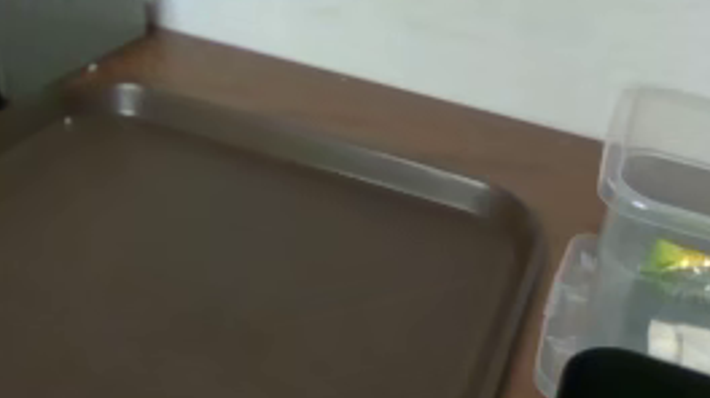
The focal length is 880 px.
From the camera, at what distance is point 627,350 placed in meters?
0.330

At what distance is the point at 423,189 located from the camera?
0.500m

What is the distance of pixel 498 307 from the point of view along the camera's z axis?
41.4cm

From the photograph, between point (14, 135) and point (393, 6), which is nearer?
point (14, 135)

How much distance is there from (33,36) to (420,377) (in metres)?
0.327

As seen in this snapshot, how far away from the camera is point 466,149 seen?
22.12 inches

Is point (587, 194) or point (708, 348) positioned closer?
point (708, 348)

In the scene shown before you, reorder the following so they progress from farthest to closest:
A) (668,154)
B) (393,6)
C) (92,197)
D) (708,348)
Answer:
(393,6), (92,197), (668,154), (708,348)

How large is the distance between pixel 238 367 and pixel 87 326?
2.56 inches

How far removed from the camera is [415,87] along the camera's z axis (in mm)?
628

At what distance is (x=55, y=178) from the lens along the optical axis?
469 millimetres

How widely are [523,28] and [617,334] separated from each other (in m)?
0.294

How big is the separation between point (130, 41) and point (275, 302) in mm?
315

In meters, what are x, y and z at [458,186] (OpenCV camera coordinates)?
(0.060, -0.007, 0.495)

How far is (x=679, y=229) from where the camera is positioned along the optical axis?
309 mm

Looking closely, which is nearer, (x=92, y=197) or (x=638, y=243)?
(x=638, y=243)

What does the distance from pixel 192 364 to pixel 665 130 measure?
0.819 feet

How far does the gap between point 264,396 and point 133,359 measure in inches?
2.18

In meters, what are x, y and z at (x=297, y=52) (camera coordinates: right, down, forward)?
(-0.039, -0.106, 0.645)

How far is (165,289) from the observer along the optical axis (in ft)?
1.310

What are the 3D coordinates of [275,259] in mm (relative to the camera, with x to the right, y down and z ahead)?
(-36, 29, 428)

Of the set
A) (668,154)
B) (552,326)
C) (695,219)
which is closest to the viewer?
(695,219)

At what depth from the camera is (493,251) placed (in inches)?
18.02
